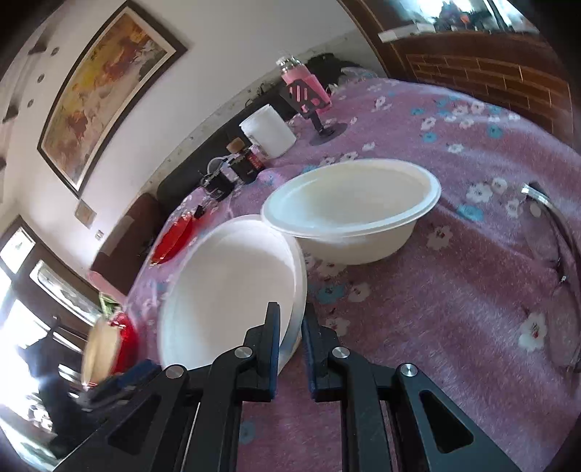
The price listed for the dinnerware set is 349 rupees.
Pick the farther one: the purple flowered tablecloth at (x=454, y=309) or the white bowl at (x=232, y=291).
white bowl

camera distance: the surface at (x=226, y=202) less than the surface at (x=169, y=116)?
yes

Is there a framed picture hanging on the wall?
Yes, there is

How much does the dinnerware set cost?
The dinnerware set costs 349 rupees.

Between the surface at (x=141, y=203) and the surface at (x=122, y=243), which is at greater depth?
surface at (x=141, y=203)

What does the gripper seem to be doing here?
Handling a white bowl

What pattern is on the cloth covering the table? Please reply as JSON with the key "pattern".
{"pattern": "floral"}

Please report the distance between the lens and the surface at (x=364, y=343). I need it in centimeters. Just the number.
13.1

